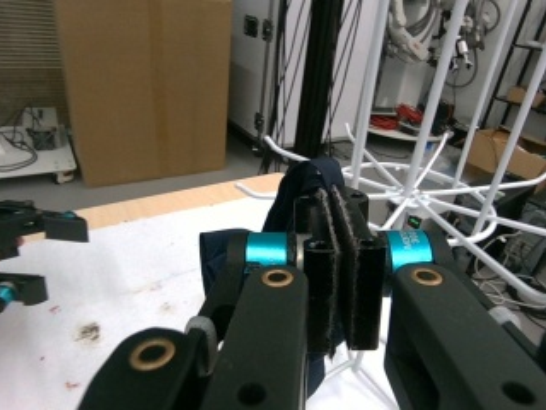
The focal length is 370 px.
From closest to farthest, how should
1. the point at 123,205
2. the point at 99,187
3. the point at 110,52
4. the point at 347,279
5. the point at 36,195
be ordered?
the point at 347,279 → the point at 123,205 → the point at 110,52 → the point at 36,195 → the point at 99,187

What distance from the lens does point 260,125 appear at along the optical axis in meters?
2.336

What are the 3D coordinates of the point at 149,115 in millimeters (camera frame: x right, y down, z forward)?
(-608, -443, 1859)

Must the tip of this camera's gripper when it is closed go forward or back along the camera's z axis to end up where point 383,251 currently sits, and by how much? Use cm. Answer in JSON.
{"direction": "back", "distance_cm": 3.4}

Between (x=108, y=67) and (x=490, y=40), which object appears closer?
(x=108, y=67)

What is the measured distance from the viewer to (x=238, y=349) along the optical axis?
5.3cm

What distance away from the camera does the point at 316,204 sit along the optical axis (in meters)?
0.107

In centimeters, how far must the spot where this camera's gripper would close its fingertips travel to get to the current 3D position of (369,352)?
30.7

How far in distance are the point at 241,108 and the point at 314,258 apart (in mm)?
2529

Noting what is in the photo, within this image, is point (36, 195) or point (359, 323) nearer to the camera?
point (359, 323)

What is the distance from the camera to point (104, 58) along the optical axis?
5.420 ft

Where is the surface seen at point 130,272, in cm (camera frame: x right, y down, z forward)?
(-16.7, 7.9, 44.3)

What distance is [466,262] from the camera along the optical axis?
1501mm

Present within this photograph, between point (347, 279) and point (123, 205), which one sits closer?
point (347, 279)

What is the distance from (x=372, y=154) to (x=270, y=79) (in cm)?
105.5

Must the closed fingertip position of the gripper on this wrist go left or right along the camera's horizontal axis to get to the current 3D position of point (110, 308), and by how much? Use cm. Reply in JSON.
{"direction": "left", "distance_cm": 18.3}

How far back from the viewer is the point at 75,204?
5.748 feet

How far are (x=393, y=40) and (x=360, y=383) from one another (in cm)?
286.3

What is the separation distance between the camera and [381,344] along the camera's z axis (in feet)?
1.244

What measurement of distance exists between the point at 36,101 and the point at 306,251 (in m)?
2.538

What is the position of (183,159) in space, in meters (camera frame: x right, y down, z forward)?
(-0.487, -0.248, 2.058)

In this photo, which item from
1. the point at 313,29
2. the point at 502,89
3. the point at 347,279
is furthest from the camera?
the point at 502,89

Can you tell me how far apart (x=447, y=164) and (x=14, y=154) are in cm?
271.8

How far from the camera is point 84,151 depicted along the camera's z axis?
70.42 inches

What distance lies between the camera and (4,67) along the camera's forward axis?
2.010 m

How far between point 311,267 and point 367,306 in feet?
0.050

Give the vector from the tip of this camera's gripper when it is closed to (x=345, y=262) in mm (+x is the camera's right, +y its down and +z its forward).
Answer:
(2, 7, -28)
